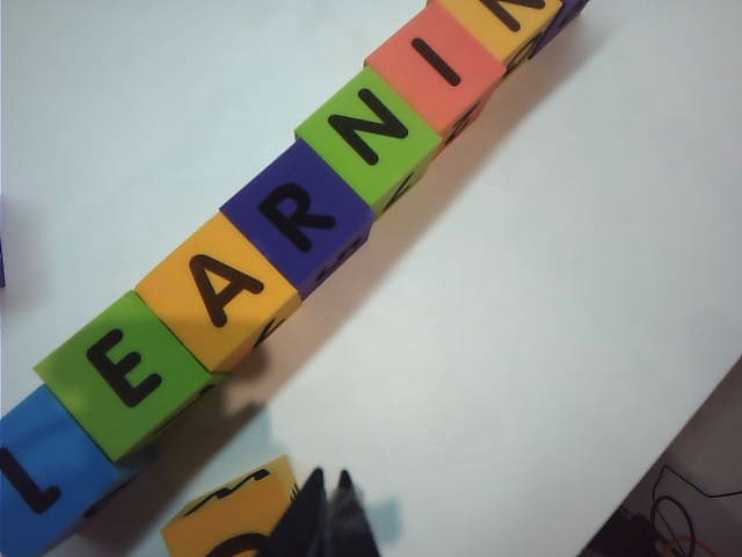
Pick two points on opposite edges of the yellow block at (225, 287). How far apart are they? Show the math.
Actual size ≈ 4.4 cm
Opposite edges: (176, 334), (261, 255)
Size in the image = √((261 − 176)² + (334 − 255)²) = 116 px
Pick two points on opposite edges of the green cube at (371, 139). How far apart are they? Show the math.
Actual size ≈ 4.4 cm
Opposite edges: (339, 172), (408, 103)
Size in the image = √((408 − 339)² + (172 − 103)²) = 98 px
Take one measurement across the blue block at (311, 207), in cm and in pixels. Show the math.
Actual size ≈ 4.5 cm
Opposite edges: (263, 252), (342, 179)
Size in the image = √((342 − 263)² + (252 − 179)²) = 108 px
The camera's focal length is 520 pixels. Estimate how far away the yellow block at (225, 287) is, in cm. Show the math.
Depth = focal length × actual size / size in the image = 520 × 4.4 / 116 = 19.7 cm
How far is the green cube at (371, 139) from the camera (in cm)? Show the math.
Depth = focal length × actual size / size in the image = 520 × 4.4 / 98 = 23.3 cm
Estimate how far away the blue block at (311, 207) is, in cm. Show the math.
Depth = focal length × actual size / size in the image = 520 × 4.5 / 108 = 21.7 cm
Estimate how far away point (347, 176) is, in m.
0.221
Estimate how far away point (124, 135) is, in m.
0.285
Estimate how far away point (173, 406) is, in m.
0.197
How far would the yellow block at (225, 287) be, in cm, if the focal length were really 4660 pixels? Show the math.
Depth = focal length × actual size / size in the image = 4660 × 4.4 / 116 = 176.8 cm
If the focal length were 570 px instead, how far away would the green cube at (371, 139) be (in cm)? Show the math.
Depth = focal length × actual size / size in the image = 570 × 4.4 / 98 = 25.6 cm
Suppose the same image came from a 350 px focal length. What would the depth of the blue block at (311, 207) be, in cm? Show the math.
Depth = focal length × actual size / size in the image = 350 × 4.5 / 108 = 14.6 cm
